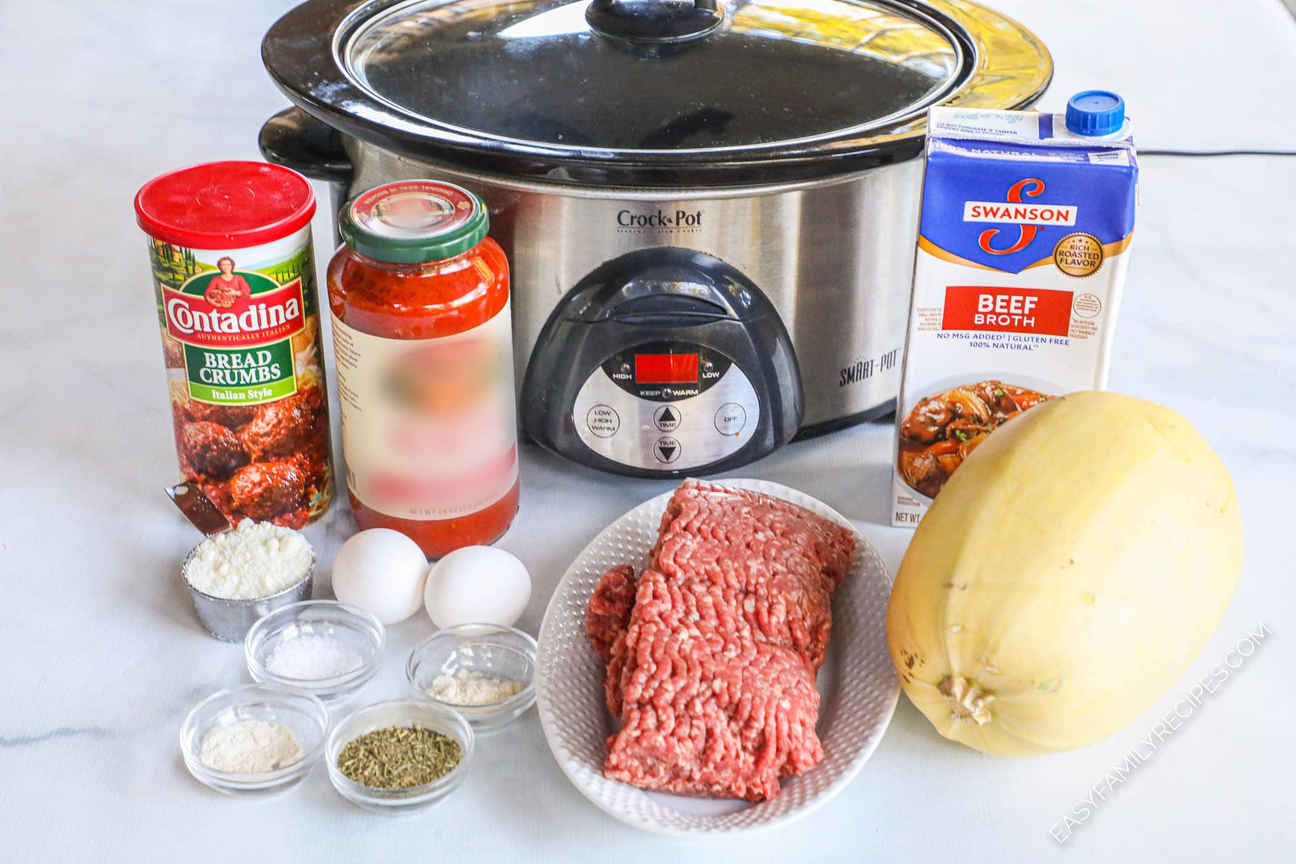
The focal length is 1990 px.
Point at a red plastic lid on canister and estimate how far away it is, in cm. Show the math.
Pixel: (226, 205)
Endpoints: (135, 210), (314, 200)
Span in the image = √((314 − 135)² + (210 − 200)²) = 179 px
Real span ≈ 8.2 cm
Depth = focal length × real span / span in the image = 1990 × 8.2 / 179 = 91.2 cm
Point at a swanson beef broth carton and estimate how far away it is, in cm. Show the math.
Pixel: (1008, 278)
Endpoints: (915, 522), (1079, 95)
Span in the image = √((1079 − 915)² + (522 − 95)²) = 457 px
Real span ≈ 21.1 cm
Depth = focal length × real span / span in the image = 1990 × 21.1 / 457 = 91.9 cm
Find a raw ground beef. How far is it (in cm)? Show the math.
Pixel: (718, 645)
Endpoints: (679, 793), (760, 495)
Span in the image = √((760 − 679)² + (793 − 495)²) = 309 px
Real span ≈ 13.0 cm
Depth = focal length × real span / span in the image = 1990 × 13.0 / 309 = 83.7 cm
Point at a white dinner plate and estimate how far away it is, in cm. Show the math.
Pixel: (839, 684)
Endpoints: (535, 687), (898, 682)
Span in the image = √((898 − 535)² + (687 − 682)²) = 363 px
Real span ≈ 15.8 cm
Depth = focal length × real span / span in the image = 1990 × 15.8 / 363 = 86.6 cm
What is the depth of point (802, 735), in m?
0.819
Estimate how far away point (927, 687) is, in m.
0.821
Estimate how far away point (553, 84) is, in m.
0.994
